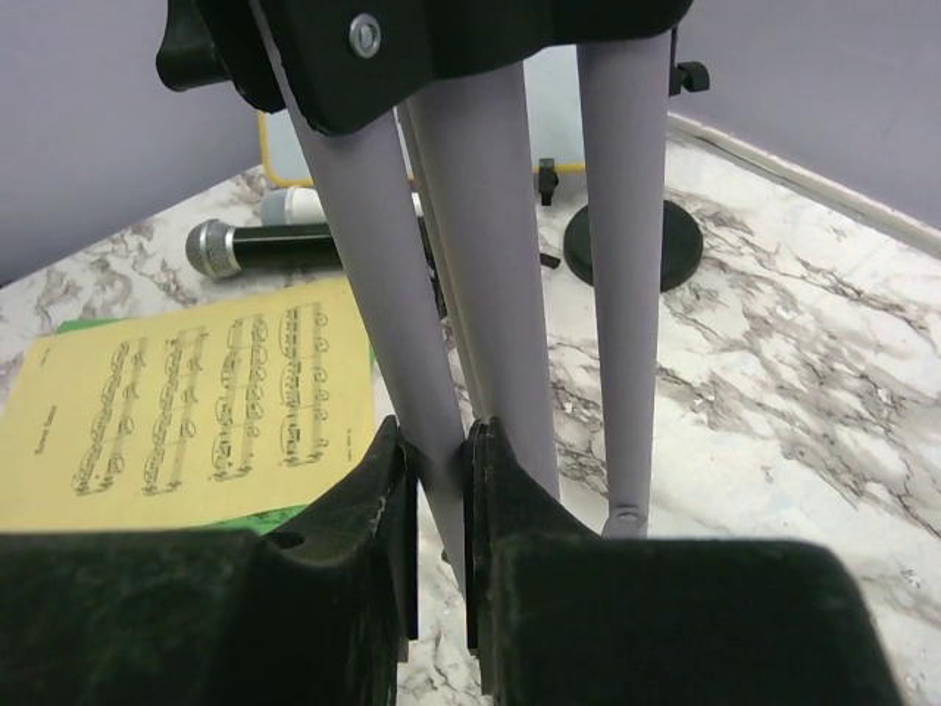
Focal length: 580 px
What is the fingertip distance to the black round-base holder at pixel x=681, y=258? 35.8cm
